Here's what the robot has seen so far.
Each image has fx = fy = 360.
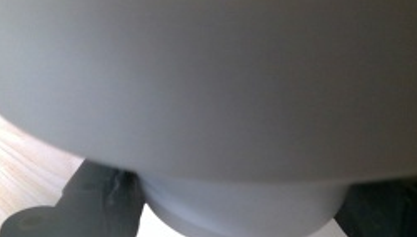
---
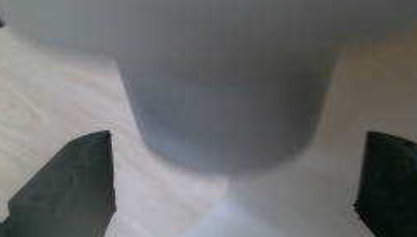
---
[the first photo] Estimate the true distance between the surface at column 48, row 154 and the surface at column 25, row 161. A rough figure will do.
0.02 m
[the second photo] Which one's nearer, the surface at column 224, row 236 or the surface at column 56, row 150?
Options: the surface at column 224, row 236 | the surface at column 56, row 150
the surface at column 224, row 236
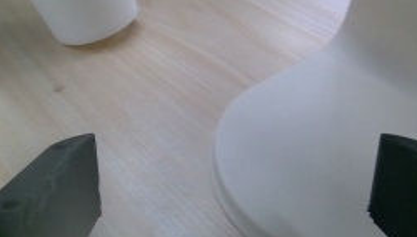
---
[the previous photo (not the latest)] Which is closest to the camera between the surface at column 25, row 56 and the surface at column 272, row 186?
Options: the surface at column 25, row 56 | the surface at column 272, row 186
the surface at column 272, row 186
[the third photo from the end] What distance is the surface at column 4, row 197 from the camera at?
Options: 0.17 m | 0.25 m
0.25 m
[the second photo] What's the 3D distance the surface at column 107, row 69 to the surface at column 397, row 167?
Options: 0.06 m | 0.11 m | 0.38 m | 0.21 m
0.38 m
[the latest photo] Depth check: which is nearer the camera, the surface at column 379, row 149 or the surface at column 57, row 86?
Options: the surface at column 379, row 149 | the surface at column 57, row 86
the surface at column 379, row 149
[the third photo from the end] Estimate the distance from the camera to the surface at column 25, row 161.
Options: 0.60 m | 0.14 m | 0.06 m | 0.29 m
0.29 m
